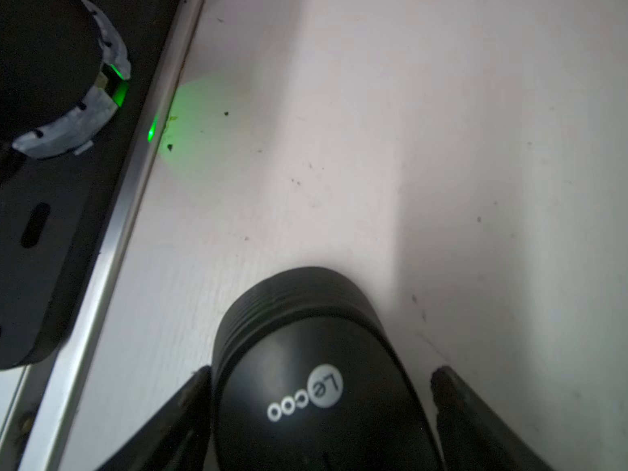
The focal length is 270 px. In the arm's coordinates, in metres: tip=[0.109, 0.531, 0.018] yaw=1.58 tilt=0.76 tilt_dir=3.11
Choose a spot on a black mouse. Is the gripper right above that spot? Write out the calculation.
Black mouse: at (309, 389)
Where the gripper would land: (327, 380)
Gap right in the picture ≈ -0.006 m
Gap up in the picture ≈ 0.004 m
Picture right, in the arm's axes = (cos(yaw), sin(yaw)) = (cos(1.58), sin(1.58)) = (-0.009, 1.000)
Picture up, in the arm's axes = (-sin(yaw), cos(yaw)) = (-1.000, -0.009)
Move = gap right × picture right + gap up × picture up = -0.006 × (-0.009, 1.000) + 0.004 × (-1.000, -0.009) = (-0.004, -0.006) m
Goal = tip + move = (0.109, 0.531) + (-0.004, -0.006) = (0.105, 0.525) m
Distance to move = √((-0.004)² + (-0.006)²) = 0.007 m
Lined up (within 0.02 m)? 0.007 < 0.02, so yes
